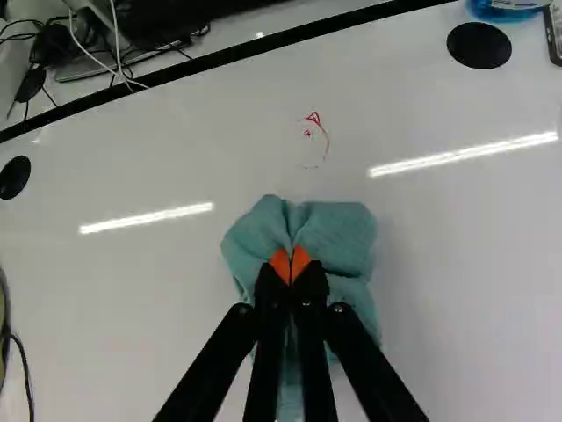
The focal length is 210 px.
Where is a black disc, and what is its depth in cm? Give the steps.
Position in the image: (477, 44)
Endpoints: (447, 45), (511, 45)
Apparent size = 511 - 447 = 64 px
Physical size ~ 9.1 cm
Distance = focal length * physical size / apparent size = 210 * 9.1 / 64 = 29.9 cm
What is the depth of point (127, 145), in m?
0.353
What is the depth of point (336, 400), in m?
0.228
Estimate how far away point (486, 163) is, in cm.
26.0
